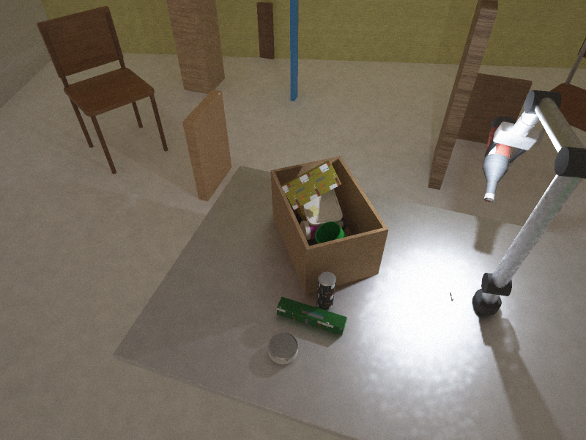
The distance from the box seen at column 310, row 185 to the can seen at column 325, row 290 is 0.4 m.
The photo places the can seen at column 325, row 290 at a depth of 1.3 m.
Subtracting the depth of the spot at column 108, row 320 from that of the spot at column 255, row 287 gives -0.6 m.
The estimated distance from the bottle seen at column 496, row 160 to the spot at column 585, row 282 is 0.5 m.
